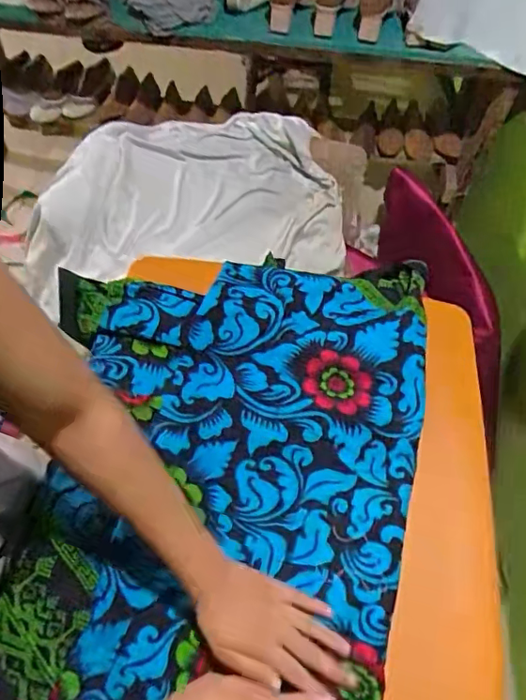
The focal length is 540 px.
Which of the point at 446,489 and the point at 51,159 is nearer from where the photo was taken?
the point at 446,489

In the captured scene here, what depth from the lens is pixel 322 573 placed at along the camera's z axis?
545 mm

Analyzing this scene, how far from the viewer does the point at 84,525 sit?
55.1cm

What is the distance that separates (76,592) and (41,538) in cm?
6.6

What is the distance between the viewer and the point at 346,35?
1.24 m

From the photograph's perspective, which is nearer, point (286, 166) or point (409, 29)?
point (286, 166)

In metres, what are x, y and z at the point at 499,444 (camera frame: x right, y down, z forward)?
(0.518, 0.207, 1.174)

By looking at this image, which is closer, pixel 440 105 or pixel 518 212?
pixel 518 212

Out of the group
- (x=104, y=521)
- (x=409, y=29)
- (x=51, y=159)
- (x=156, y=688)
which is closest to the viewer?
(x=156, y=688)

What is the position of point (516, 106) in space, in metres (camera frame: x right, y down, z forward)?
(0.622, -0.599, 1.316)

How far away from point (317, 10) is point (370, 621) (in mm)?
1250

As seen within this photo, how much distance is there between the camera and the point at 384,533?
559mm

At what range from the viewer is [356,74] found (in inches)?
80.05

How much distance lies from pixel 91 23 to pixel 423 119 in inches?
51.45

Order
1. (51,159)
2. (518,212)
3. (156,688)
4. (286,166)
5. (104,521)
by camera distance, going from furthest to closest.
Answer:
(51,159) → (518,212) → (286,166) → (104,521) → (156,688)

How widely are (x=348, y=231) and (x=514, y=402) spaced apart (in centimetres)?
54.0

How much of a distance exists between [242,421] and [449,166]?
1.36 m

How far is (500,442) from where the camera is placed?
116.1 centimetres

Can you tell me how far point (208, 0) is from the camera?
1.30 meters

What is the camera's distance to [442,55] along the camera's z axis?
1230 millimetres

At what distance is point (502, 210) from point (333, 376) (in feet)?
4.00

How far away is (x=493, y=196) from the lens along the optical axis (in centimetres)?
157.9

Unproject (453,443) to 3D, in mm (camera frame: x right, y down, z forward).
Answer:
(254, 125, 714)
